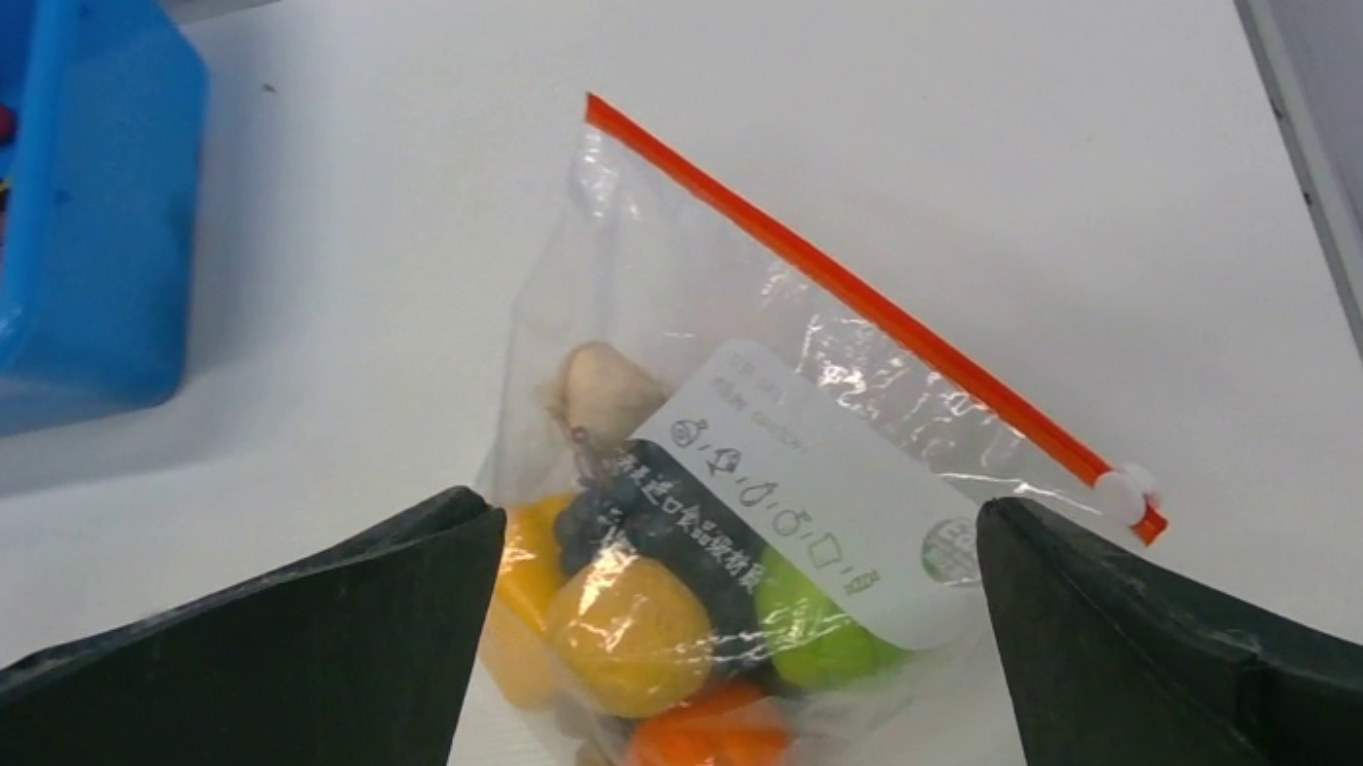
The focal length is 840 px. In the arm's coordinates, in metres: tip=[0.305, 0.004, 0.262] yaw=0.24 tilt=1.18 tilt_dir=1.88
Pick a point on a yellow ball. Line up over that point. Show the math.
Yellow ball: at (626, 632)
Spot straight below the gripper: (817, 579)
Offset right in the image ~ -0.067 m
Offset up in the image ~ -0.017 m
Image right, in the arm's axes = (cos(yaw), sin(yaw)) = (cos(0.24), sin(0.24)) = (0.971, 0.238)
Image up, in the arm's axes = (-sin(yaw), cos(yaw)) = (-0.238, 0.971)
Move = offset right * image right + offset up * image up = -0.067 * (0.971, 0.238) + (-0.017) * (-0.238, 0.971) = (-0.061, -0.032) m
Target = tip + move = (0.305, 0.004) + (-0.061, -0.032) = (0.244, -0.028) m
Length of the move = sqrt((-0.061)**2 + (-0.032)**2) = 0.069 m
Lined up before the move (within 0.02 m)? 0.069 >= 0.02, so no
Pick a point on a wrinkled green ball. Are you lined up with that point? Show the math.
Wrinkled green ball: at (827, 651)
Spot straight below the gripper: (817, 579)
Offset right in the image ~ 0.003 m
Offset up in the image ~ -0.023 m
Image right, in the arm's axes = (cos(yaw), sin(yaw)) = (cos(0.24), sin(0.24)) = (0.971, 0.238)
Image up, in the arm's axes = (-sin(yaw), cos(yaw)) = (-0.238, 0.971)
Move = offset right * image right + offset up * image up = 0.003 * (0.971, 0.238) + (-0.023) * (-0.238, 0.971) = (0.008, -0.022) m
Target = tip + move = (0.305, 0.004) + (0.008, -0.022) = (0.313, -0.018) m
Length of the move = sqrt(0.008**2 + (-0.022)**2) = 0.023 m
Lined up (within 0.02 m)? 0.023 >= 0.02, so no
